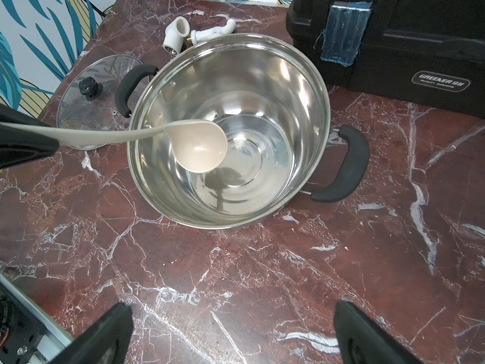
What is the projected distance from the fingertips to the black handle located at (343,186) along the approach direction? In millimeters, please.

128 mm

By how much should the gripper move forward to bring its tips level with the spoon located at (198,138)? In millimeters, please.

251 mm

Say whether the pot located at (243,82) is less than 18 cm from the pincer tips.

No

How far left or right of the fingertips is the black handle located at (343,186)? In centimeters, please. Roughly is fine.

Right 11 cm

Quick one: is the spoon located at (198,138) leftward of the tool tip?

Yes

